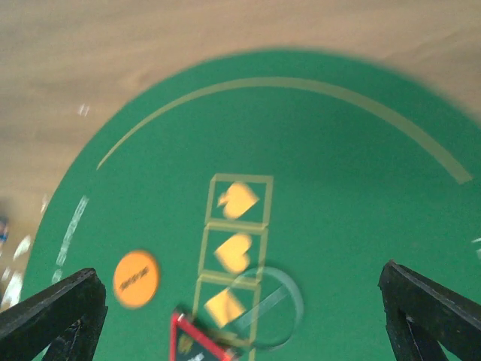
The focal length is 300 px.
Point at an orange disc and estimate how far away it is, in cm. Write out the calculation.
Location: (137, 272)
Edges: (136, 250), (136, 307)
Size in the image = 307 - 250 = 57 px
Physical size ≈ 5.1 cm
Distance from the camera = focal length × physical size / size in the image = 300 × 5.1 / 57 = 26.8 cm
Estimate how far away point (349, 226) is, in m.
0.226
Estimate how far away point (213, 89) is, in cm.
29.6
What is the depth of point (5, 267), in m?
0.339
